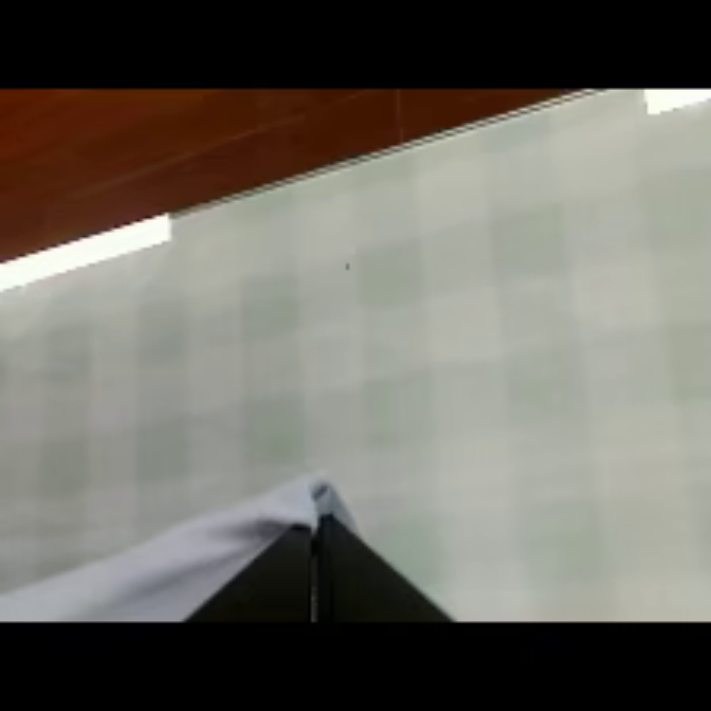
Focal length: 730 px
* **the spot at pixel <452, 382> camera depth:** 16.1 in
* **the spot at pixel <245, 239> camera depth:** 19.2 in
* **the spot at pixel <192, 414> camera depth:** 18.5 in
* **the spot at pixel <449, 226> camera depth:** 17.0 in
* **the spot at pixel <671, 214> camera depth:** 15.1 in
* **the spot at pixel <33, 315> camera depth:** 21.4 in
